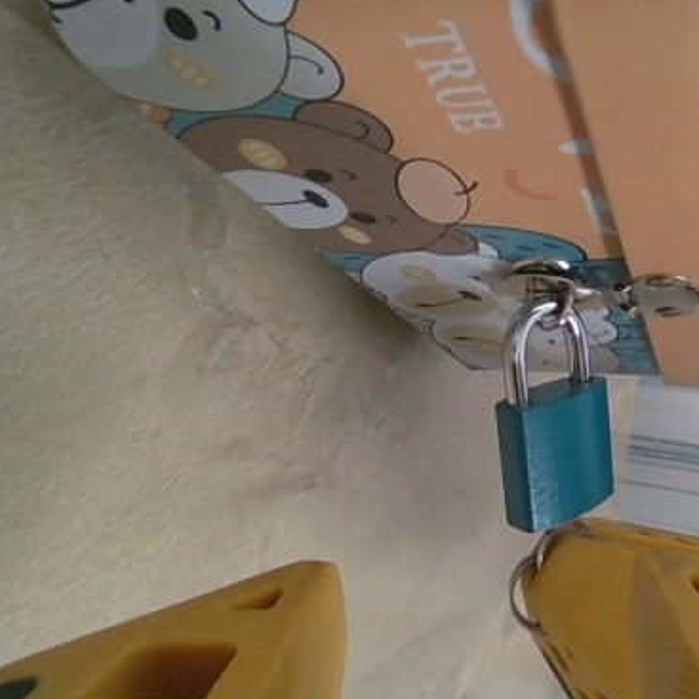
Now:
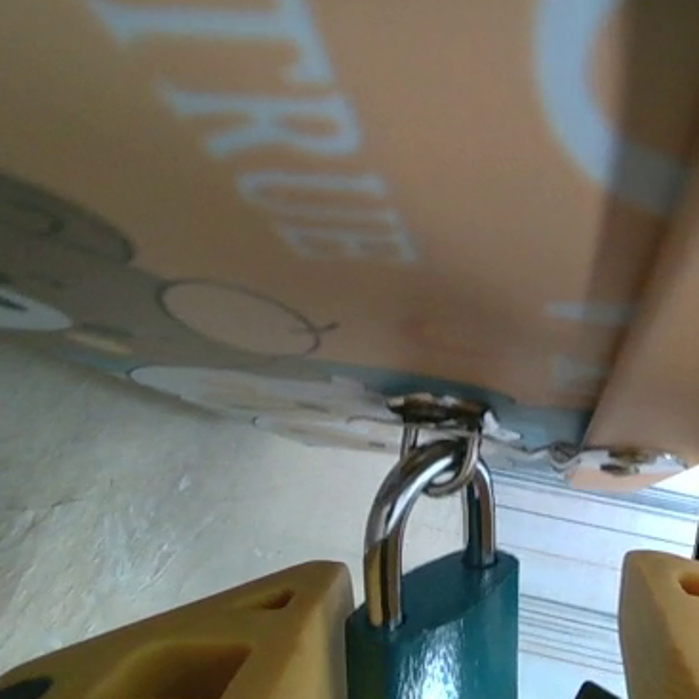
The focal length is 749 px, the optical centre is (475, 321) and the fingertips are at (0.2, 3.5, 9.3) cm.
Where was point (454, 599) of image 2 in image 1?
[562, 396]
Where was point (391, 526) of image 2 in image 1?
[518, 348]
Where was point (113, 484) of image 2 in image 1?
[350, 358]
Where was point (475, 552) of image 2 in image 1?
[576, 373]
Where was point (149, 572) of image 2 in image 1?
[372, 428]
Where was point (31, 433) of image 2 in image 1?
[309, 310]
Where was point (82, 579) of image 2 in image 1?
[337, 417]
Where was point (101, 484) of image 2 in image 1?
[344, 355]
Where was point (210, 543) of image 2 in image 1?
[407, 424]
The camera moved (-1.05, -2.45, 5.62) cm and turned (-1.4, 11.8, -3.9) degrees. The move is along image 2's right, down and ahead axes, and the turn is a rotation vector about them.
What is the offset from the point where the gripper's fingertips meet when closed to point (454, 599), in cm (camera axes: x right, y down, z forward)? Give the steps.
In image 1: (562, 396)
Lens distortion: small
With the camera's turn undone = (562, 396) rotated by (1.4, -11.8, 3.9) degrees = (403, 378)
Disparity in y = 378 - 599 = -221 px
Pixels from centre = 378 - 321 = 57 px
Depth = (focal length × move down - pixels from centre × move ahead) / disparity = (749 × (-2.45) - 57 × 5.62) / (-221) = (-1835.05 - 320.34) / (-221) = -2155.39 / (-221) = 9.8 cm
Right of the camera = (x - centre x) × depth / focal length = (454 - 475) × 9.8 / 749 = -0.3 cm
Down from the camera = (y - centre y) × depth / focal length = (599 - 321) × 9.8 / 749 = 3.6 cm
From the fingertips = (right, down, depth) - fingertips = (-0.3, 3.6, 9.8) - (0.2, 3.5, 9.3) = (-0.5, 0.1, 0.5) cm
Between the fingers? yes
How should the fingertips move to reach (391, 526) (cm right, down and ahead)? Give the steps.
In image 1: (518, 348)
Lens distortion: small
With the camera's turn undone = (518, 348) rotated by (1.4, -11.8, 3.9) degrees = (362, 327)
Disparity in y = 327 - 526 = -199 px
Pixels from centre = 327 - 321 = 6 px
Depth = (focal length × move down - pixels from centre × move ahead) / disparity = (749 × (-2.45) - 6 × 5.62) / (-199) = (-1835.05 - 33.72) / (-199) = -1868.77 / (-199) = 9.4 cm
Right of the camera = (x - centre x) × depth / focal length = (391 - 475) × 9.4 / 749 = -1.1 cm
Down from the camera = (y - centre y) × depth / focal length = (526 - 321) × 9.4 / 749 = 2.6 cm
From the fingertips = (right, down, depth) - fingertips = (-1.1, 2.6, 9.4) - (0.2, 3.5, 9.3) = (-1.3, -0.9, 0.1) cm
Between the fingers? yes
